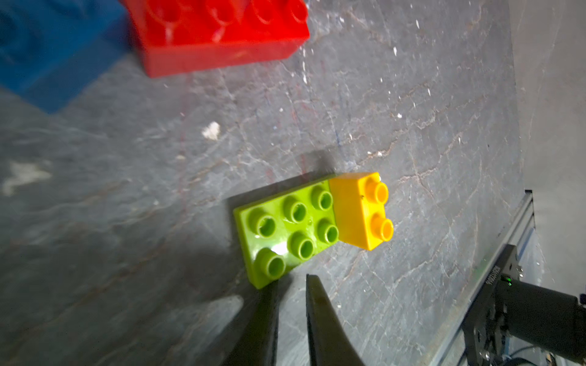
1. Guess how far the point at [407, 281] is from the lens.
161 mm.
2. Guess how far the point at [501, 298] is from the lens.
250 mm.
3. How far away does the point at [478, 85] sit from the point where this was shot?
269 mm.
4. Which is farther from the spot the photo was taken from, the point at [387, 167] or the point at [311, 293]?
The point at [387, 167].
5. Taking depth into account, what's the distance between the point at [99, 226] and the point at [501, 298]?
389 mm.
6. distance from camera to the point at [99, 226]?
64 mm.
